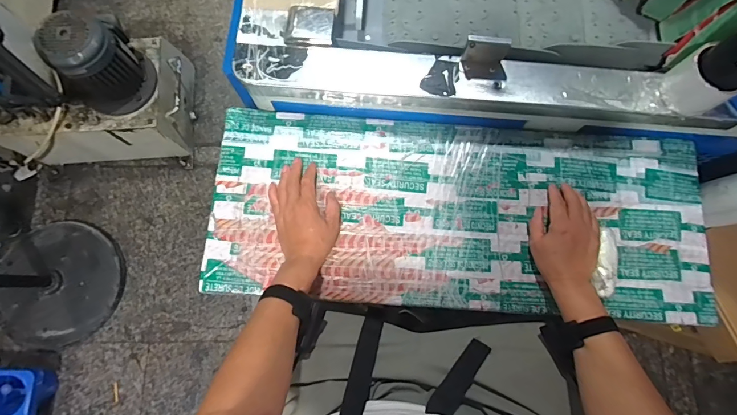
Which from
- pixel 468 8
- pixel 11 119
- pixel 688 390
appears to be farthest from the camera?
pixel 688 390

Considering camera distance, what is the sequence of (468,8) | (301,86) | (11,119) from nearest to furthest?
1. (301,86)
2. (468,8)
3. (11,119)

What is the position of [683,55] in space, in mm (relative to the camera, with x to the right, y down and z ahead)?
(504, -243, 591)

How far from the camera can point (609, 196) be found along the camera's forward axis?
0.644 meters

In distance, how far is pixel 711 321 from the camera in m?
0.595

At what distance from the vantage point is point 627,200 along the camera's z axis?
640 millimetres

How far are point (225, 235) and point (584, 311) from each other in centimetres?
55.6

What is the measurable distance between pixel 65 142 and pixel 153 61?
460 mm

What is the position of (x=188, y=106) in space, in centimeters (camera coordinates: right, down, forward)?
(-64.4, -36.2, 137.4)

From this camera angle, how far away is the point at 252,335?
18.03 inches

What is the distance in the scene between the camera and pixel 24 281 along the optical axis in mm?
1222

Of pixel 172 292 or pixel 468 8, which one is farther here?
pixel 172 292

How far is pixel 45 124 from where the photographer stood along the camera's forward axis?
1136 mm

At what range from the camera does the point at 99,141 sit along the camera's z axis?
1.352 m

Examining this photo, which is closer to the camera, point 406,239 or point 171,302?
point 406,239

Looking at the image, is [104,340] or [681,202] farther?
[104,340]

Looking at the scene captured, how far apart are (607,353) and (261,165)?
579 mm

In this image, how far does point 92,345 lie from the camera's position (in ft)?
4.098

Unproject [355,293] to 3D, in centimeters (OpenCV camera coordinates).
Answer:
(-2.0, 13.9, 61.1)

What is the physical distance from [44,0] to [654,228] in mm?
2017

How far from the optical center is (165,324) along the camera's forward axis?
49.95 inches

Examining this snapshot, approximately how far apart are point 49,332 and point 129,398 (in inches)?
12.89

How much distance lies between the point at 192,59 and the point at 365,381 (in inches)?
54.28
